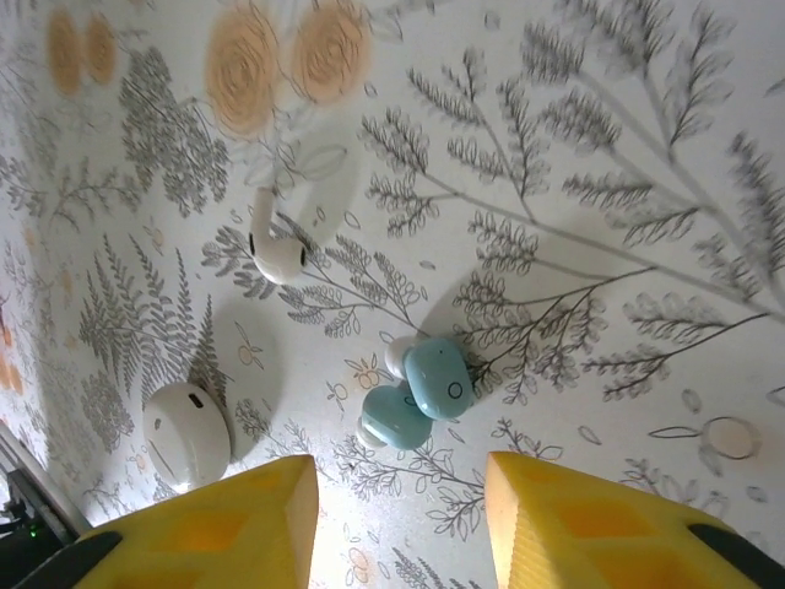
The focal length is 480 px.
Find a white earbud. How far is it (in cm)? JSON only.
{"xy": [280, 253], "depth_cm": 15.3}
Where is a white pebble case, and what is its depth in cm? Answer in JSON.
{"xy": [187, 432], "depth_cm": 19.6}
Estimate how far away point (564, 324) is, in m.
0.11
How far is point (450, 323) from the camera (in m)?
0.13
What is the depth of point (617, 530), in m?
0.07
